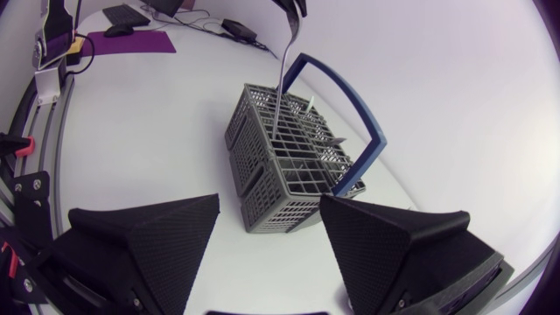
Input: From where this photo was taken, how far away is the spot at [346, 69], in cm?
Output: 74.0 centimeters.
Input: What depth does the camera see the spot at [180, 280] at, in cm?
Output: 5.9 centimeters.
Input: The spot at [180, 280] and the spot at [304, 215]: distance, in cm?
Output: 20.9 centimeters.
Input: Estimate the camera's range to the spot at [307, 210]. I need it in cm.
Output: 23.8 centimeters.
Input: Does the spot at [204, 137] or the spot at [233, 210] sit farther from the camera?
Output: The spot at [204, 137].
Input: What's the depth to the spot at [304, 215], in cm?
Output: 24.9 centimeters.
